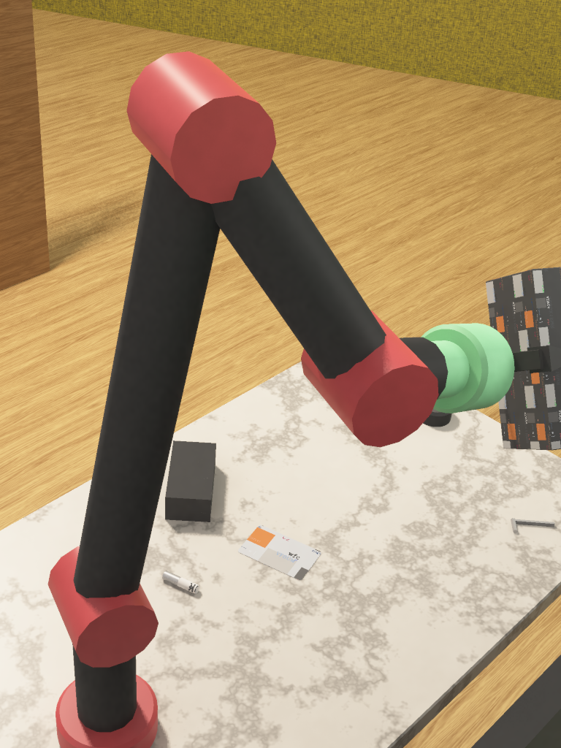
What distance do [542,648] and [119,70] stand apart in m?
3.139

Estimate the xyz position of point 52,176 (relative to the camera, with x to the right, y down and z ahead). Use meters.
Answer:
(-0.767, -0.664, 3.585)

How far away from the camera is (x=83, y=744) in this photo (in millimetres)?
1001

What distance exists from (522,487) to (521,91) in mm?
3453

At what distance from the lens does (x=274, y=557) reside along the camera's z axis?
1258 millimetres

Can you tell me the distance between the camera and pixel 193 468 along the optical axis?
132.0 centimetres

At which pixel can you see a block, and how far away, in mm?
(191,481), 1300 mm

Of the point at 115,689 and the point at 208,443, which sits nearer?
the point at 115,689

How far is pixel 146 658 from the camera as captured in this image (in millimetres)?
1129

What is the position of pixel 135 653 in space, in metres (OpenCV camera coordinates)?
(-0.128, 0.247, 0.943)

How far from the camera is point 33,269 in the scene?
304.8 centimetres

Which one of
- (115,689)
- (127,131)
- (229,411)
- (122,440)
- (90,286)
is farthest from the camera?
(127,131)

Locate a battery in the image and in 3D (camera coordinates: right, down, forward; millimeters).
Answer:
(180, 582), at (-113, 236, 1205)

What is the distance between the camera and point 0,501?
232.4 centimetres

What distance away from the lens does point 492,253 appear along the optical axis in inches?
132.74

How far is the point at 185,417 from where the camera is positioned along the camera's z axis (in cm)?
260.2

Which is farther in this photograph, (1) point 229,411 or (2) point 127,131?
(2) point 127,131

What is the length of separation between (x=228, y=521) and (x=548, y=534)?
39.7cm

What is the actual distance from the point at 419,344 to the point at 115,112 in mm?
3433
